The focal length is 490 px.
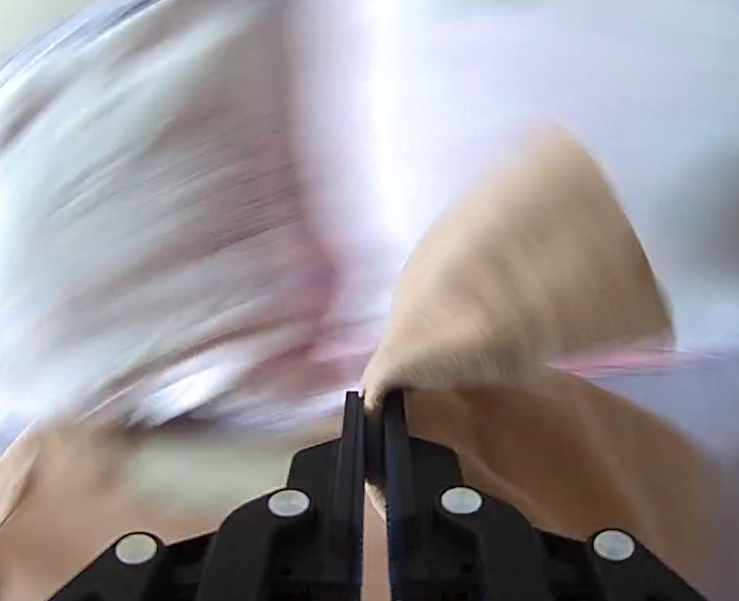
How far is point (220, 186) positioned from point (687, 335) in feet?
1.173

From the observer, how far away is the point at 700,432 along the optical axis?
257mm

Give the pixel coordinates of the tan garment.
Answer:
(521, 276)

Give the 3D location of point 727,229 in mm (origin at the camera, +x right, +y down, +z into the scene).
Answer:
(222, -42, 245)

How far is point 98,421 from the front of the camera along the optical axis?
1.156 feet

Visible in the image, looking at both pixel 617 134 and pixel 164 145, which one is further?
pixel 164 145

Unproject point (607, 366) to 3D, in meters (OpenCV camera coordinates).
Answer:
(0.171, 0.048, 0.323)

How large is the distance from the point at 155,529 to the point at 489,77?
346 millimetres

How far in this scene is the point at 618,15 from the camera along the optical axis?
0.683 ft

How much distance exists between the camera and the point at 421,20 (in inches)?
10.09

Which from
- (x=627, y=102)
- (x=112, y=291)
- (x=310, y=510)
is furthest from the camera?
(x=112, y=291)

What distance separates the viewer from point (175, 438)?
1.135 feet

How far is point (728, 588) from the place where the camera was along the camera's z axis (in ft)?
0.570

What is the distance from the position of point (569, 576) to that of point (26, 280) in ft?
1.334

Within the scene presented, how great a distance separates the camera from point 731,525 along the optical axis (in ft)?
0.662

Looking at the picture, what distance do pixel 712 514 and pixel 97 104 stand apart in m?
0.467

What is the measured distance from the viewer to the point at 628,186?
0.809 feet

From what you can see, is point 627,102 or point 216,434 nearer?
point 627,102
